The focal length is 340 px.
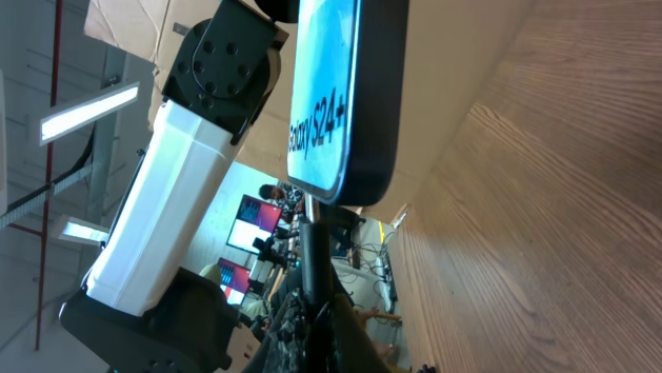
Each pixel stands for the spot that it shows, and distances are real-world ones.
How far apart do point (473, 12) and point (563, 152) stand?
1.209 ft

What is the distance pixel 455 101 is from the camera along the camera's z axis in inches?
29.27

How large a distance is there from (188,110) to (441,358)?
1.640 ft

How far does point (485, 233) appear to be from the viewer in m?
0.54

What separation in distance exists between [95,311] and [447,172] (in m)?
0.64

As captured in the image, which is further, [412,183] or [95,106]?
[95,106]

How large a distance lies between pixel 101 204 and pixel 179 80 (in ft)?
15.63

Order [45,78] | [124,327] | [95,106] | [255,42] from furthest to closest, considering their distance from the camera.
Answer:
[45,78] > [95,106] > [124,327] > [255,42]

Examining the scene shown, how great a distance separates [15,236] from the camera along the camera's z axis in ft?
11.33

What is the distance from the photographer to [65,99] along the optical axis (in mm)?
3302

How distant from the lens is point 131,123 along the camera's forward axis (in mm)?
3814

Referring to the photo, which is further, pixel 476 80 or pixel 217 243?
pixel 217 243

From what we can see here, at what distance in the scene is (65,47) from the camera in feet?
10.16

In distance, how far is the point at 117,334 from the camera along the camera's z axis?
0.27 m

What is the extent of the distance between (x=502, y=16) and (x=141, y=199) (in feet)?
2.37

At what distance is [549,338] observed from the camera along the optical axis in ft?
1.22

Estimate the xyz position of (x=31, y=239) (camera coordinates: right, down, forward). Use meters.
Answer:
(-3.253, 0.576, 3.626)

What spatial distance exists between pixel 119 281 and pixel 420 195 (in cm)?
65.2

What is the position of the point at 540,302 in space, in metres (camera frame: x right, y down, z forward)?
(0.245, 0.136, 0.400)

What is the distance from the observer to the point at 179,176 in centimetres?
24.3

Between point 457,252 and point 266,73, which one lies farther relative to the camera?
point 457,252

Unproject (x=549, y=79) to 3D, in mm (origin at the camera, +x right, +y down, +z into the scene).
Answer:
(345, -169, 537)

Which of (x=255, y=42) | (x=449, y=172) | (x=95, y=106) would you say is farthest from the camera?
(x=95, y=106)
